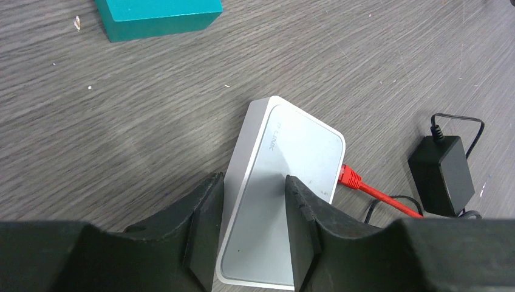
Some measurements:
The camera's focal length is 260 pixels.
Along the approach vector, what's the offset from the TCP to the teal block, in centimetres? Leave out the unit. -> 2.6
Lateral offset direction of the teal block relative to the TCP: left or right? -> left
